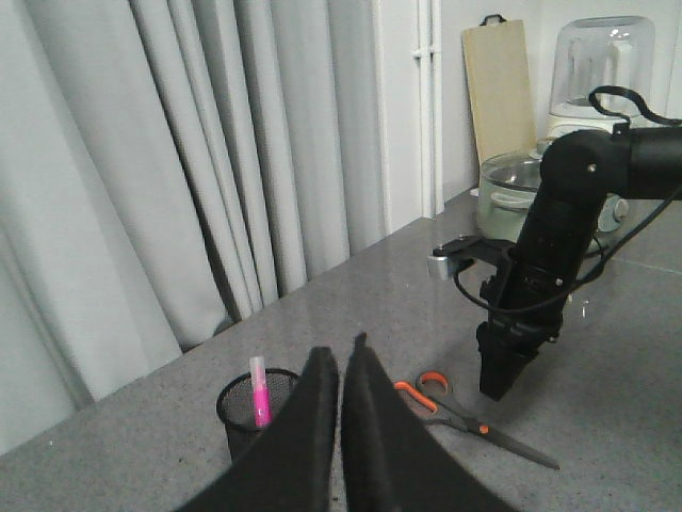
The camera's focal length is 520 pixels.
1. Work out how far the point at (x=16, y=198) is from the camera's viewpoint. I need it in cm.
The camera is 56.5 centimetres from the point at (x=16, y=198).
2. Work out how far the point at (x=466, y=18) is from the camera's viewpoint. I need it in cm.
The camera is 113.4 centimetres from the point at (x=466, y=18).
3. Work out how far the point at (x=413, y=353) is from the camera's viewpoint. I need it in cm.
The camera is 71.3 centimetres from the point at (x=413, y=353).
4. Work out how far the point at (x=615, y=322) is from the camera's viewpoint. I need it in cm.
The camera is 73.8 centimetres from the point at (x=615, y=322).
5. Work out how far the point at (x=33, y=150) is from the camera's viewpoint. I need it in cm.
The camera is 55.2 centimetres from the point at (x=33, y=150).
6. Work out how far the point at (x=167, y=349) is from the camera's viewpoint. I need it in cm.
The camera is 73.5 centimetres from the point at (x=167, y=349).
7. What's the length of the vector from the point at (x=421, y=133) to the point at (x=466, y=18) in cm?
Close to 27.5 centimetres.
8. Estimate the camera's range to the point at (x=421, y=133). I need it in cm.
Approximately 109.4 centimetres.
